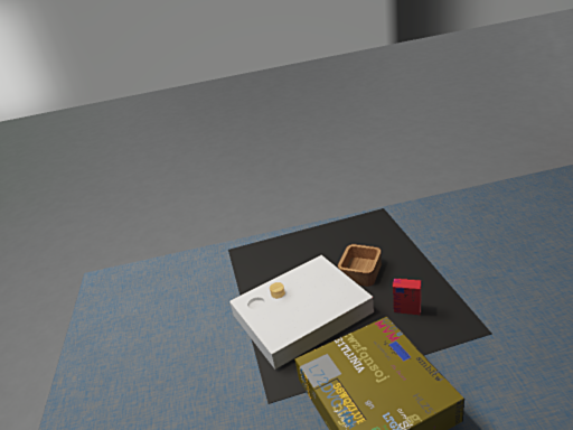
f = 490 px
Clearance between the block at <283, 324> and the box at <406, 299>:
3.0 cm
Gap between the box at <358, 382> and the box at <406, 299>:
5.2 cm
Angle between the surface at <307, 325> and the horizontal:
1°
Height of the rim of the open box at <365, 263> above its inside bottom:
2.5 cm
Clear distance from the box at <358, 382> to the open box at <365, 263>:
11.6 cm
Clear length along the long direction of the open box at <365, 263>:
6.1 cm
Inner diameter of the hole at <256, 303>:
2.8 cm
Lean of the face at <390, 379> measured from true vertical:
90°
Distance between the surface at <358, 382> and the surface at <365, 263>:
28.2 cm
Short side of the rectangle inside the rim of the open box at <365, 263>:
5.1 cm
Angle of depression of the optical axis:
32°
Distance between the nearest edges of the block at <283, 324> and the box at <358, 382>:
3.7 cm
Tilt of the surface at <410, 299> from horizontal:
90°
